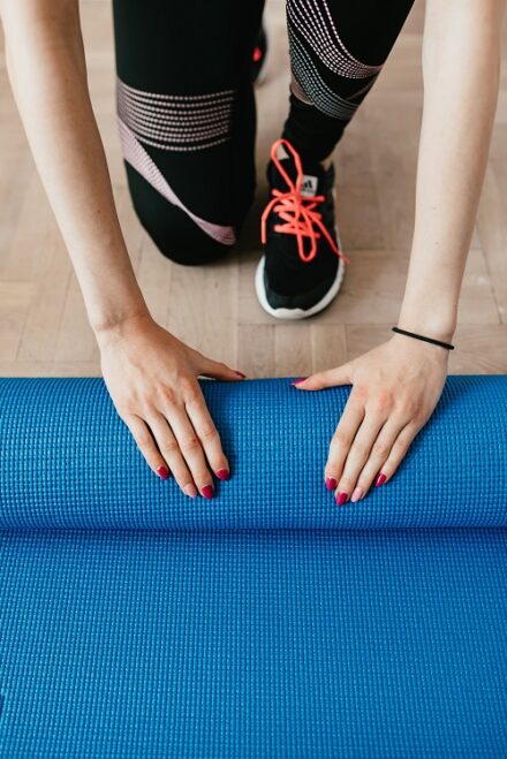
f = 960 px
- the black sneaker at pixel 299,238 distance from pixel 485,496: 416 millimeters.
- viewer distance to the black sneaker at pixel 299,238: 1104 millimeters.
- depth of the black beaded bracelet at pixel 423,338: 827 millimeters.
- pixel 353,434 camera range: 808 millimeters.
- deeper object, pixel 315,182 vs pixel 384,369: Pixel 315,182.
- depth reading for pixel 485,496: 817 millimeters.
